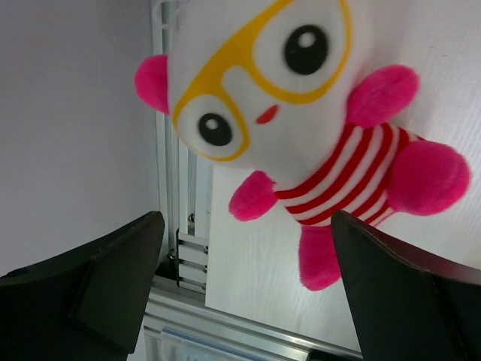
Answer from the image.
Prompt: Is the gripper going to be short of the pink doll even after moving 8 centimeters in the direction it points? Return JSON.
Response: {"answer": false}

